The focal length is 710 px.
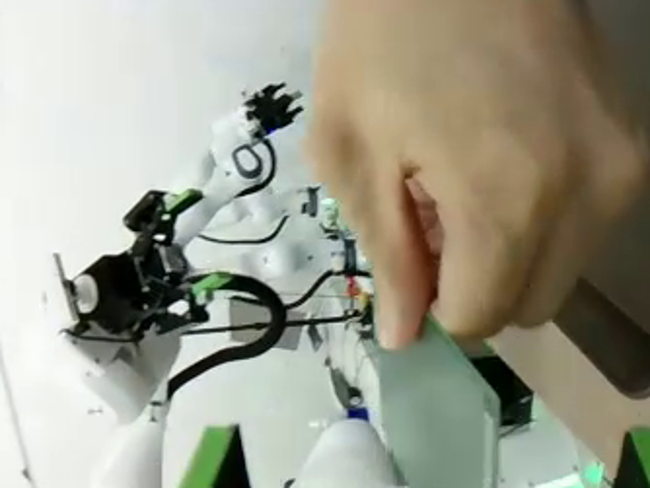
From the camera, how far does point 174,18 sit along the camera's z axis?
2902 mm

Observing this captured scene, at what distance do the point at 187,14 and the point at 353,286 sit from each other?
1472 millimetres

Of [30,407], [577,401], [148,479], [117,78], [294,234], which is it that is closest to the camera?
[577,401]

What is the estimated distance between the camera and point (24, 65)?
9.327 feet

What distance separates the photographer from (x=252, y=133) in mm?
2037

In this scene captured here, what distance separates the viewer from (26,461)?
3.349 meters

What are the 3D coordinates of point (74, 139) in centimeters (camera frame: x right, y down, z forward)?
(-112.7, -46.3, 297.1)

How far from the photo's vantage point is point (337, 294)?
9.011 feet

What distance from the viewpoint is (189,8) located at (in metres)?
2.904

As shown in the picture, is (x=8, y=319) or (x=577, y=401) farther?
(x=8, y=319)

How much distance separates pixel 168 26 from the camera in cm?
290.8

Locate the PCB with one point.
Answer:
(444, 463)

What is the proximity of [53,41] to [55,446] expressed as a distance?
1992 mm

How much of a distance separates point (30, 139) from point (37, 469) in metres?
1.717

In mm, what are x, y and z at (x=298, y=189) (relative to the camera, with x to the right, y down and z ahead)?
(-111, -225, 2887)

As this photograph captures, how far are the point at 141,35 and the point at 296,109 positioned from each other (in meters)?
1.159

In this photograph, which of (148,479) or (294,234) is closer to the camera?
(148,479)

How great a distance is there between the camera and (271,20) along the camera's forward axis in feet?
9.789
